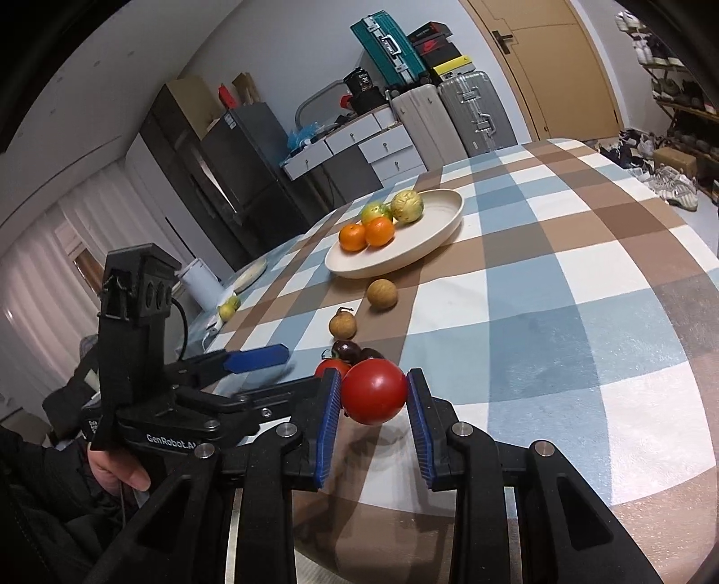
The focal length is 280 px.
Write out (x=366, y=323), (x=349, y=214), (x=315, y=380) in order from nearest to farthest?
(x=315, y=380) → (x=366, y=323) → (x=349, y=214)

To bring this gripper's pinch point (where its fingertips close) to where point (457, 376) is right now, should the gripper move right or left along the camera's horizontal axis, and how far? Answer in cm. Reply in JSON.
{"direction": "right", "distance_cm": 5.4}

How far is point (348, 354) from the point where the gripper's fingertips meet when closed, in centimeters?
8.6

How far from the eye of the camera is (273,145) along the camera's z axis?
2040mm

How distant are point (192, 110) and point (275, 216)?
161.6cm

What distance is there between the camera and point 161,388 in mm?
111

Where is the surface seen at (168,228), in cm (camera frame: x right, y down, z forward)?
(-269.9, -109.5, 279.0)

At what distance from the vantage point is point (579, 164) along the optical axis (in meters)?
0.290

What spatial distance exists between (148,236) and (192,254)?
2.337 feet

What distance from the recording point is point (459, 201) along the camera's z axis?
32.4cm

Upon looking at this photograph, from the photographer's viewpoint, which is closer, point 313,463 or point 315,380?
point 313,463

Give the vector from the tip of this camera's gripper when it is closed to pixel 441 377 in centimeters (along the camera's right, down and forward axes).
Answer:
(4.5, 0.7, 4.6)

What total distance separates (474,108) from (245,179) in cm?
198.9

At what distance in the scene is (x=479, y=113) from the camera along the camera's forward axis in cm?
132.8

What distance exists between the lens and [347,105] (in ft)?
5.798

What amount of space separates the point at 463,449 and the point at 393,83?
206.3 cm

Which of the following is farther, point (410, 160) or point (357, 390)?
point (410, 160)

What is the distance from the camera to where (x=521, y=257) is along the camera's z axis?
0.723ft

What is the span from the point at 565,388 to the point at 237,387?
31.5cm

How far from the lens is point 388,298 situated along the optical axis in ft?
0.835

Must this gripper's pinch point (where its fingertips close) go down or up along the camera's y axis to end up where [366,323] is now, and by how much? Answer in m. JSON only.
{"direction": "up", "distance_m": 0.025}

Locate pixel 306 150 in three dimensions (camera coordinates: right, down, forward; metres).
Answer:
(-0.512, -1.239, 1.829)

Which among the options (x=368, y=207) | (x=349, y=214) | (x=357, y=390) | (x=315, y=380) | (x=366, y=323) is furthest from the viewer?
(x=349, y=214)

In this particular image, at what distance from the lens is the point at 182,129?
1867mm

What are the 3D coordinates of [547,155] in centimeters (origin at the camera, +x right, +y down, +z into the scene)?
(31.8, -28.4, 36.8)

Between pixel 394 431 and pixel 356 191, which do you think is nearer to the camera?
pixel 394 431

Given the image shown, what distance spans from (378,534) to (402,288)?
220 mm
